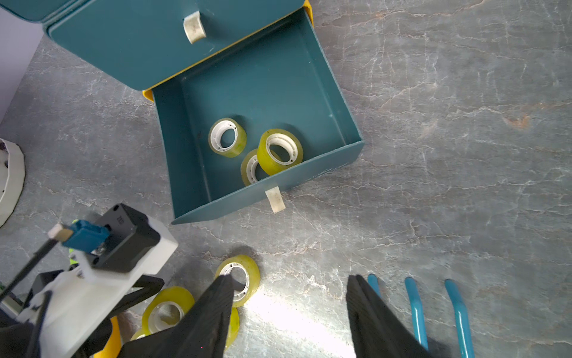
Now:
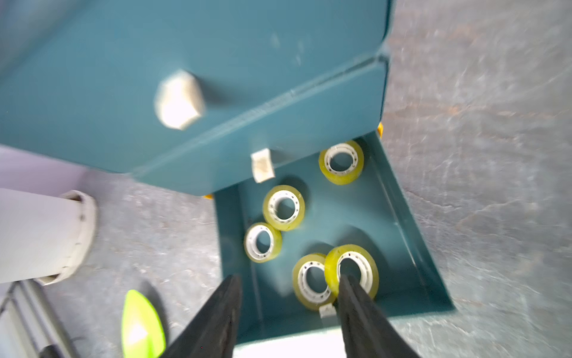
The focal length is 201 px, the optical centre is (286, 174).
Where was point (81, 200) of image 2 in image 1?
[3, 147]
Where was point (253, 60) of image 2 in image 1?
out of view
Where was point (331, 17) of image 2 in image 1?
out of view
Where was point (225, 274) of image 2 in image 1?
[173, 168]
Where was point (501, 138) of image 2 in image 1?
[414, 35]
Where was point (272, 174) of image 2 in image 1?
[203, 33]
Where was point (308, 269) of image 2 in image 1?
[255, 165]
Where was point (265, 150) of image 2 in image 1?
[196, 13]
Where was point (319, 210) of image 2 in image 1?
[266, 115]
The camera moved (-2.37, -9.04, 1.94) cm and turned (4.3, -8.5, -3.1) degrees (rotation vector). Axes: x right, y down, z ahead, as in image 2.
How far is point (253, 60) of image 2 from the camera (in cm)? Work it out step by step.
In image 1: out of view, so can't triangulate
Depth by eye ~ 8.7 cm
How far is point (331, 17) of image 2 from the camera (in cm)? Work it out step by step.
In image 1: out of view, so can't triangulate
Depth by eye ~ 7.8 cm
